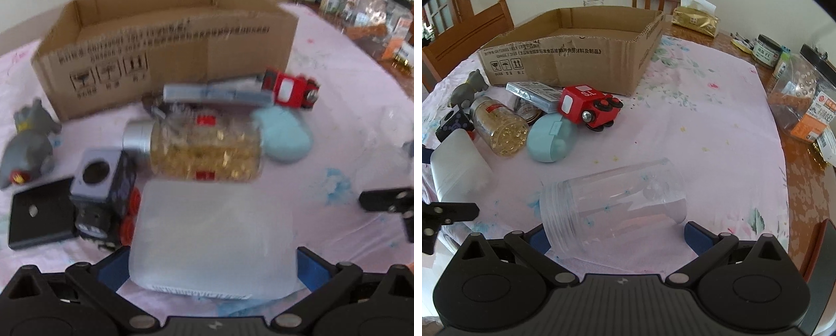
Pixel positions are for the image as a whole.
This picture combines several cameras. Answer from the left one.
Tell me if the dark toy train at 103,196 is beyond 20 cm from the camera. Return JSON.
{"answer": false}

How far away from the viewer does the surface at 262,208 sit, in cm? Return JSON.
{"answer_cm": 13.3}

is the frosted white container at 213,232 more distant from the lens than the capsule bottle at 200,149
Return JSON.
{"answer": false}

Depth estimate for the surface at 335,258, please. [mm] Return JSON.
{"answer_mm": 152}

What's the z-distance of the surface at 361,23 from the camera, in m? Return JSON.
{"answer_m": 0.354}

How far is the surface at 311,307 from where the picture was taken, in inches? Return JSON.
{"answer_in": 2.4}

